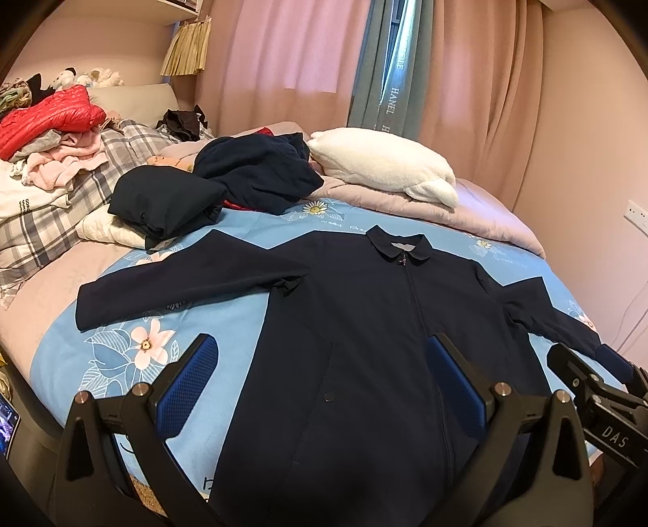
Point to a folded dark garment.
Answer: 161,202
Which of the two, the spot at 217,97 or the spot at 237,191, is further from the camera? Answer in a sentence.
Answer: That's the spot at 217,97.
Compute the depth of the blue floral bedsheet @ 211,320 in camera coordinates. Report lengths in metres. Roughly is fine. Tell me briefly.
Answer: Estimated at 0.34 m.
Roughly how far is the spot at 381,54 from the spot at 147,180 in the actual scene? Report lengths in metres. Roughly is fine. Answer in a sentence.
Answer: It's about 1.31 m.
